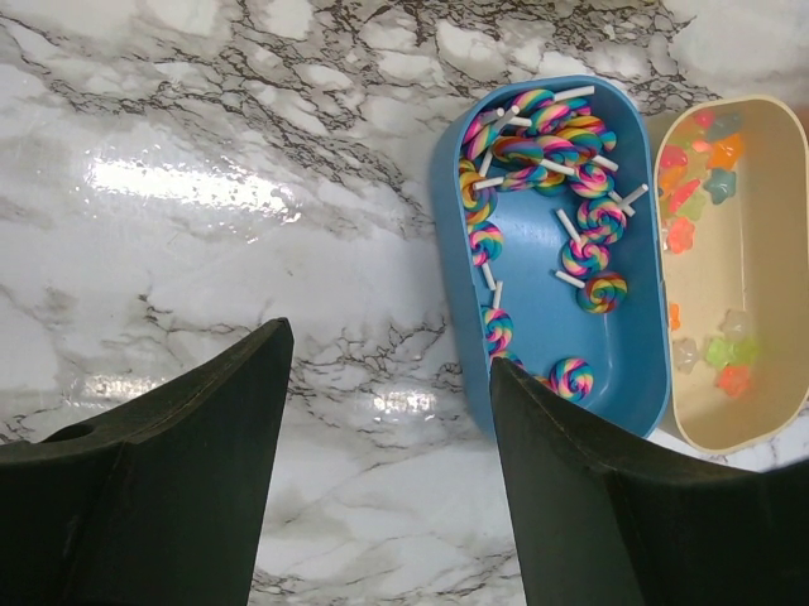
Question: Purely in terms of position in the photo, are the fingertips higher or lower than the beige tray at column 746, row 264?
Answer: lower

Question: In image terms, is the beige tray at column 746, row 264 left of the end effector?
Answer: no

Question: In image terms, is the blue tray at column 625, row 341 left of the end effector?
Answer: no

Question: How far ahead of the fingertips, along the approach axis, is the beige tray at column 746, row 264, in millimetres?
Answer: around 137 millimetres

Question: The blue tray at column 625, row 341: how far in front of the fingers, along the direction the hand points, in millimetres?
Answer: around 84 millimetres

